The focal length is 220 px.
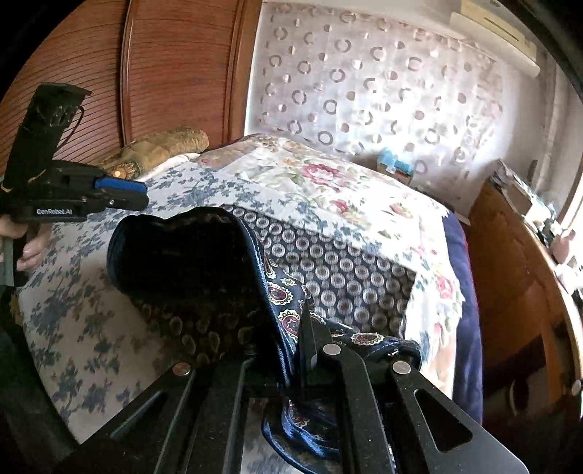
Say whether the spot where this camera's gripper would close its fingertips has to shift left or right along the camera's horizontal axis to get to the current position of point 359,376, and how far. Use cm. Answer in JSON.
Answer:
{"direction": "right", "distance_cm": 2.2}

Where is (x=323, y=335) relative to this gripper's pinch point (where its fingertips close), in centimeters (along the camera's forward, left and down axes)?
(-3.4, -1.4, 0.1)

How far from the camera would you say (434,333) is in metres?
0.56

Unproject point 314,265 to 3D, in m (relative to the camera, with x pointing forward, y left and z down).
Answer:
(0.251, -0.028, 0.018)

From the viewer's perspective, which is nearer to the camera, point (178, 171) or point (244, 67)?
point (178, 171)

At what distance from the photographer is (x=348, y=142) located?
1788 millimetres

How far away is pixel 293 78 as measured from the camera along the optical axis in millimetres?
1608

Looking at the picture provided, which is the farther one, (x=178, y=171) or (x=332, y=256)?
(x=178, y=171)

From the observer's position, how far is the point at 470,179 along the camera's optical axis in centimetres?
139.6

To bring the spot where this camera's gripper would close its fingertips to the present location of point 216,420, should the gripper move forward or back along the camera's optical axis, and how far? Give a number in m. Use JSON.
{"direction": "back", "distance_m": 0.081}

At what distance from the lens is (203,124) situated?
1063 millimetres

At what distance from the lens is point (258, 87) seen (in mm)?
1781

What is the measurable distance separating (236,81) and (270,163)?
0.60 m

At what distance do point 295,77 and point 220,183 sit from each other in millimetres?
1862

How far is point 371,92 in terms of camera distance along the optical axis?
1426 millimetres

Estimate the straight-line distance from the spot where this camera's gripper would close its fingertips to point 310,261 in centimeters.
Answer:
12.9

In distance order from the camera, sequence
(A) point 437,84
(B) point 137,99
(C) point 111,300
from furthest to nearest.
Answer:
1. (A) point 437,84
2. (B) point 137,99
3. (C) point 111,300

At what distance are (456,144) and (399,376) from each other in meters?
2.02

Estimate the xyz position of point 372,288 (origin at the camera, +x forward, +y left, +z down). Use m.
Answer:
(0.231, -0.090, 0.042)

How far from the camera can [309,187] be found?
1.07 m

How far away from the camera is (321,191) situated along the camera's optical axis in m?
1.06

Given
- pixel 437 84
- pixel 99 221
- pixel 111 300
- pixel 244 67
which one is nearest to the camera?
pixel 111 300

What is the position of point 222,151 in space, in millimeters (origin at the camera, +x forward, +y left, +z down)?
(1146, 376, -550)

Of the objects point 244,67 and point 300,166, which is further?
point 244,67

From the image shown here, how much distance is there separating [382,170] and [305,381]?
1842 millimetres

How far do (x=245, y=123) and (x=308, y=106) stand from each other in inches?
28.52

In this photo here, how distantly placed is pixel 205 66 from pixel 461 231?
1.69 m
